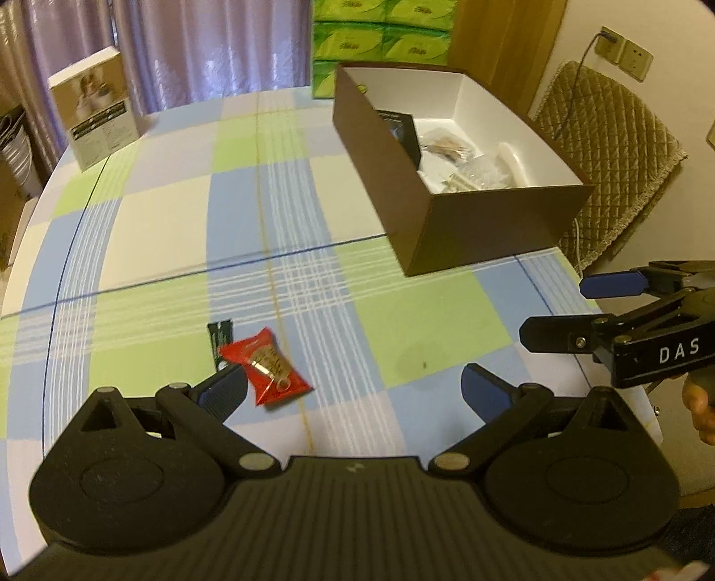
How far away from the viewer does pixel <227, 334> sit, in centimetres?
30.2
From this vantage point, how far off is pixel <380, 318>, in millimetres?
331
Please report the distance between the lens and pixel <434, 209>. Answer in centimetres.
27.8
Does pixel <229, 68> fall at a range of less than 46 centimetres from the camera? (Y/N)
N
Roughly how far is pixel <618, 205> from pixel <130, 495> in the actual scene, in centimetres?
90.9
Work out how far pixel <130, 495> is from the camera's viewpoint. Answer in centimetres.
4.2
